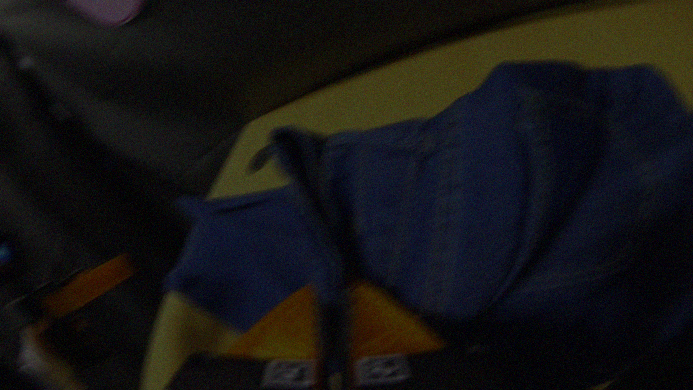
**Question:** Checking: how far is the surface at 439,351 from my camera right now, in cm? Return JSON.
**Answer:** {"answer_cm": 7.1}

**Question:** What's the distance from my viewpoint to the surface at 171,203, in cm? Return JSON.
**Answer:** {"answer_cm": 79.3}

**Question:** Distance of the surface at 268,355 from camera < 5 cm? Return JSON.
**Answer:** {"answer": false}

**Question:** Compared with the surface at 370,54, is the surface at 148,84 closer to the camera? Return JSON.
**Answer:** {"answer": false}

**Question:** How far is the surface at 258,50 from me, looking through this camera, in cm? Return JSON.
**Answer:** {"answer_cm": 34.3}

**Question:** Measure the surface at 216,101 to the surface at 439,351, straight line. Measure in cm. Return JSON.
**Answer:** {"answer_cm": 52.6}

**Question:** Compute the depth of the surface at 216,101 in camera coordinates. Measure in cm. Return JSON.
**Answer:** {"answer_cm": 44.9}

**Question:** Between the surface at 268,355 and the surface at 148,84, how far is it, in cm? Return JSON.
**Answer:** {"answer_cm": 56.9}

